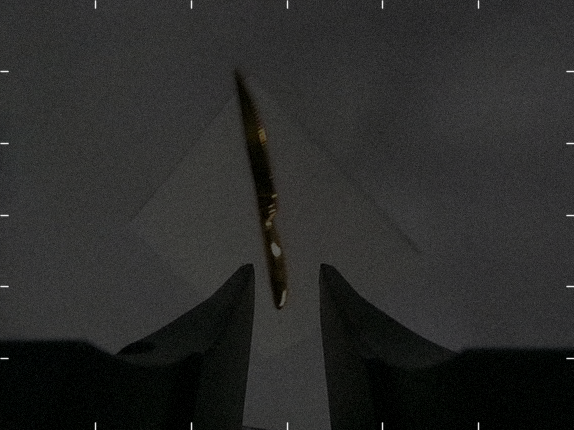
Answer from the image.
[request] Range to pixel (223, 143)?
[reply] 327mm
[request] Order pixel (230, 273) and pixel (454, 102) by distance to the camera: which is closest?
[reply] pixel (454, 102)
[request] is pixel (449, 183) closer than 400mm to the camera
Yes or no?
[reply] yes
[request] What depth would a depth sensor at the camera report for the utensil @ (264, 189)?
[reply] 331mm
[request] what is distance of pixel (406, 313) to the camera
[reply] 334mm
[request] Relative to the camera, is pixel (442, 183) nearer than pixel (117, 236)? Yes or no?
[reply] yes
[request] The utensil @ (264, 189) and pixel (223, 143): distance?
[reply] 51mm
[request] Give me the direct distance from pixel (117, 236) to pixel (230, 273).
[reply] 129mm
